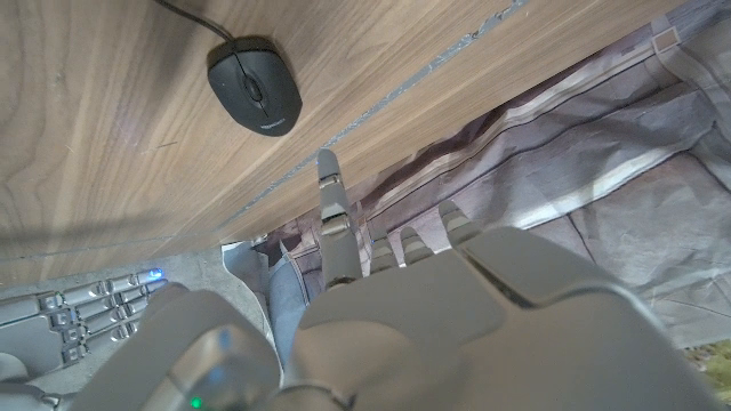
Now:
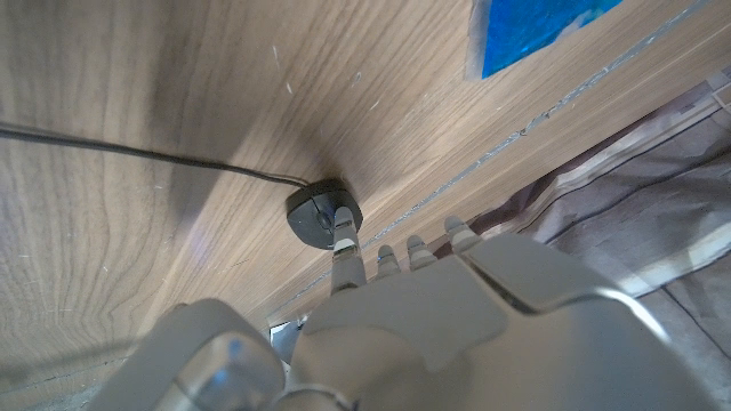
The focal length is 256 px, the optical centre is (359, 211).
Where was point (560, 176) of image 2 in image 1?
[510, 110]
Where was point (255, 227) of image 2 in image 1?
[175, 93]
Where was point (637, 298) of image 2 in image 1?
[547, 223]
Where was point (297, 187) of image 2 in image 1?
[220, 39]
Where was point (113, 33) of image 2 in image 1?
out of view
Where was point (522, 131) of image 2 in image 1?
[474, 35]
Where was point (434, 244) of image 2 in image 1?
[388, 171]
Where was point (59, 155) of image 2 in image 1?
out of view
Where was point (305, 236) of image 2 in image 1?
[234, 108]
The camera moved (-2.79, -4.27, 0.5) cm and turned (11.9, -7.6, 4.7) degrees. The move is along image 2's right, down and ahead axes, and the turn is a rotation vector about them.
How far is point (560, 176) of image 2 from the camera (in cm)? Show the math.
Match in image 1: (510, 110)
Lens distortion: small, but non-square pixels can throw off triangulation
Depth by eye ≈ 46.1 cm
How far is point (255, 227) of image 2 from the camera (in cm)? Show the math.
Match in image 1: (175, 93)
Lens distortion: small, but non-square pixels can throw off triangulation
Depth by eye ≈ 22.4 cm
